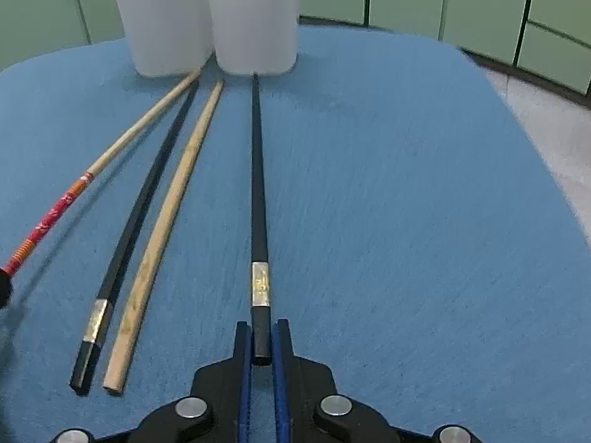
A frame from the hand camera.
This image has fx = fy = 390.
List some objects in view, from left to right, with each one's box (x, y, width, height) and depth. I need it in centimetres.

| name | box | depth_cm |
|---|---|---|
| black chopstick | [70, 79, 129, 317] | 14.0 |
| plain wooden chopstick | [103, 80, 121, 315] | 13.7 |
| black chopstick | [251, 73, 20, 292] | 14.3 |

